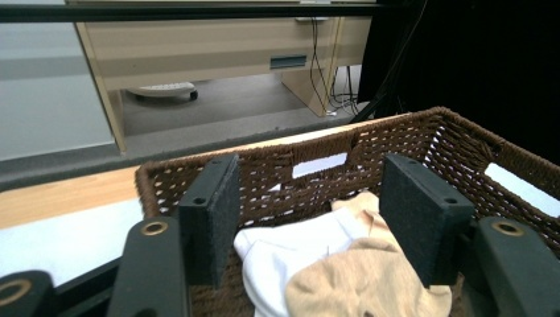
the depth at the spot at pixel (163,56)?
1283 mm
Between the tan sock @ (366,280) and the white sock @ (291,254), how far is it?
73 mm
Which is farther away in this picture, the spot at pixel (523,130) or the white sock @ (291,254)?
the spot at pixel (523,130)
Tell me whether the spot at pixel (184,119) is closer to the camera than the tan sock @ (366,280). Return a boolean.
false
